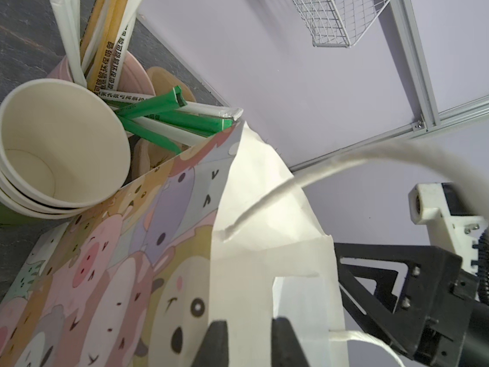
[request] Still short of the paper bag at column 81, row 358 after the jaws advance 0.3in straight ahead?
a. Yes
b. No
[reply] a
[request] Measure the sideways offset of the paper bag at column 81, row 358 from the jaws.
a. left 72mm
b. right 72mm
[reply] a
